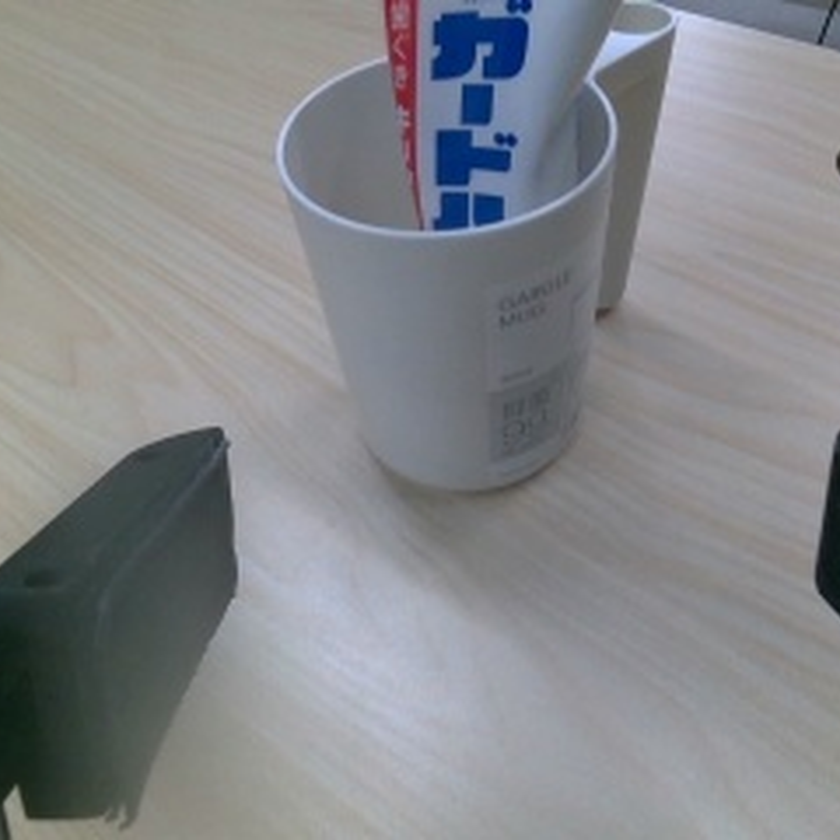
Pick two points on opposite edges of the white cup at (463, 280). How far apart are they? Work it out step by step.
Real size ≈ 6.8 cm
Endpoints: (309, 262), (598, 296)
Size in the image = √((598 - 309)² + (296 - 262)²) = 291 px
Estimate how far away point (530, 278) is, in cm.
15.8
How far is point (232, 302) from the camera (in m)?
0.282
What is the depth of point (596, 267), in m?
0.179
